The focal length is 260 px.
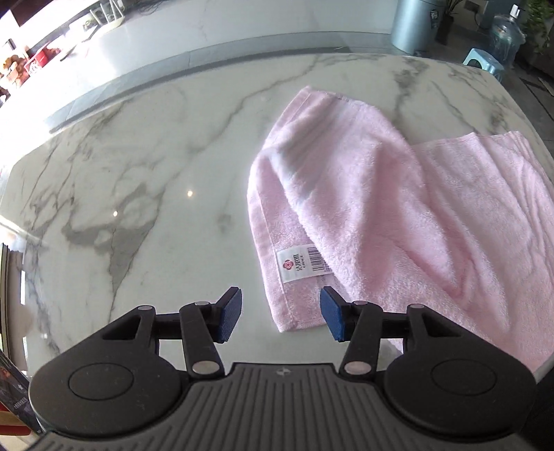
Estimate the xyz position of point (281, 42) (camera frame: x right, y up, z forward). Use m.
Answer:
(-0.002, 0.895, 0.999)

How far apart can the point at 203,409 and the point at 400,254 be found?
0.209 m

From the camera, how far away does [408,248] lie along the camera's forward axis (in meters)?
0.215

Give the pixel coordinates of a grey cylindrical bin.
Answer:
(419,24)

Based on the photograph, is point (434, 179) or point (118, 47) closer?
point (434, 179)

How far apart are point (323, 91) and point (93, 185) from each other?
0.331m

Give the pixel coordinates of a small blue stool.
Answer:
(483, 64)

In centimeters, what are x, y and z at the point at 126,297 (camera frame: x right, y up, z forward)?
(-15.3, -6.6, 21.6)

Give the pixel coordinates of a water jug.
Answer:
(505, 35)

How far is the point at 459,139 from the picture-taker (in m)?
0.283

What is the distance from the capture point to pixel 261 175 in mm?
259

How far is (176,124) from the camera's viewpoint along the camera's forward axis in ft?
0.970

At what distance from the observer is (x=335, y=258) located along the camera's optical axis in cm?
20.9

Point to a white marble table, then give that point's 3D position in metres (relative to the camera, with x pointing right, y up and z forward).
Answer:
[155,166], at (-0.147, 0.075, 0.271)

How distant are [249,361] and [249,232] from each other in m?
0.115

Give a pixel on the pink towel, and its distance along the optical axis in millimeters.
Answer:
(398, 215), 225 millimeters

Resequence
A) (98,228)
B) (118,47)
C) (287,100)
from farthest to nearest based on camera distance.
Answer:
(118,47) → (287,100) → (98,228)

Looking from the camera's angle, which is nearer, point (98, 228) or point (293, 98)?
point (98, 228)

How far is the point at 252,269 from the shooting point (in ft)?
0.742

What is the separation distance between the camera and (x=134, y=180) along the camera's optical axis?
0.265 meters

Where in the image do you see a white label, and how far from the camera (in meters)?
[300,263], 0.227 meters

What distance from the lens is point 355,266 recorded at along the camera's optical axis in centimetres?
19.9

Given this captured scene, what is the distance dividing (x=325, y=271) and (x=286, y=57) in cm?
33.7
